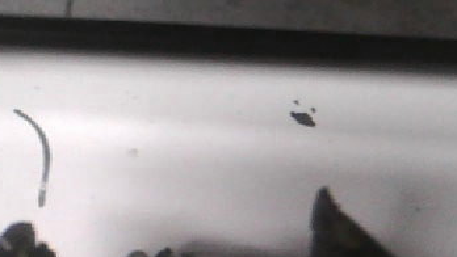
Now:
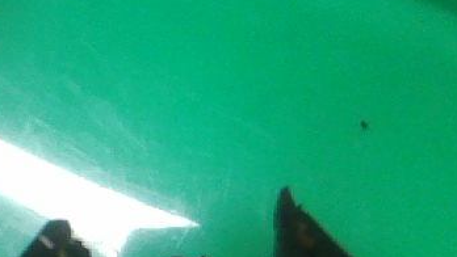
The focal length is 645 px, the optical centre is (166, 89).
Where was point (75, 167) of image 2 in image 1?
out of view
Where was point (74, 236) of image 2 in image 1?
on the gripper
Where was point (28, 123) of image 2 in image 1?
out of view
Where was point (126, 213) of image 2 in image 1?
out of view
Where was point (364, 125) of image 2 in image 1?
out of view
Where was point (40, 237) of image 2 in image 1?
on the gripper
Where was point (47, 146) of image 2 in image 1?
out of view
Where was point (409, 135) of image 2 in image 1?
out of view
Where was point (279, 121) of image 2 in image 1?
out of view
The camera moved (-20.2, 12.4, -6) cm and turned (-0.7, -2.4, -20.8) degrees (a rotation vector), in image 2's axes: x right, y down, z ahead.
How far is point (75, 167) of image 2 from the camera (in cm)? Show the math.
Match in image 1: out of view, so can't triangulate
Depth ≈ 20.6 cm
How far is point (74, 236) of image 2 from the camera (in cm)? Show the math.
Match in image 1: it moves with the camera, so can't triangulate
Depth ≈ 10.3 cm
